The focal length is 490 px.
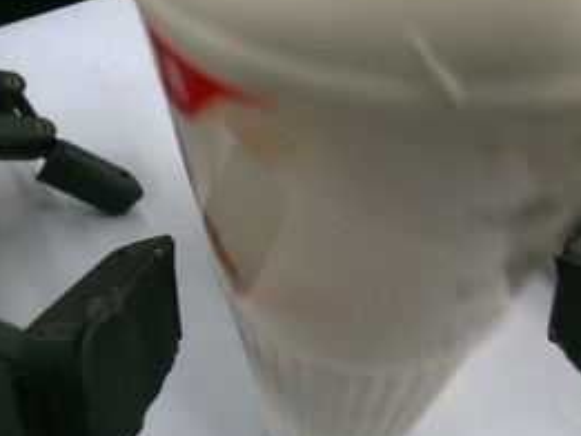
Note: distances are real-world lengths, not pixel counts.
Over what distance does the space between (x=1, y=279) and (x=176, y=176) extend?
0.09 metres

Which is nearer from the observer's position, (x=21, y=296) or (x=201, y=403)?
(x=201, y=403)

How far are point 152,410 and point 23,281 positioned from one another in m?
0.09

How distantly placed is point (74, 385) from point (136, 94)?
251 mm

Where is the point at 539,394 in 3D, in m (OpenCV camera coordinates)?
(0.095, 0.067, 0.176)

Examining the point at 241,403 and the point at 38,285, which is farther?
the point at 38,285

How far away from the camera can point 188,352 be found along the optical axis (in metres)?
0.19

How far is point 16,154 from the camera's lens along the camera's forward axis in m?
0.21

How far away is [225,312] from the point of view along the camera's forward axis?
20.4 centimetres

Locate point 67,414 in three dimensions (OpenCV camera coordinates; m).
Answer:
(-0.030, 0.027, 0.066)

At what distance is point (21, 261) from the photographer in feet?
0.74

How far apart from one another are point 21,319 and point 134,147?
0.10 m

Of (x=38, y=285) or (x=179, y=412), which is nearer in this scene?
(x=179, y=412)

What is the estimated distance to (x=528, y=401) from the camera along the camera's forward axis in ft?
0.57

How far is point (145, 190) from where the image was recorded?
0.25 m

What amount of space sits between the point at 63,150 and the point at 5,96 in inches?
1.24

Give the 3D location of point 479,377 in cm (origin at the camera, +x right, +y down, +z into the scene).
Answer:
(7.4, 6.2, 18.1)

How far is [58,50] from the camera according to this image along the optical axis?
12.48 inches

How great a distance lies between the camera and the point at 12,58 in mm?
313

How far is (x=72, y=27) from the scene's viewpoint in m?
0.33

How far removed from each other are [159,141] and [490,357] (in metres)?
0.20
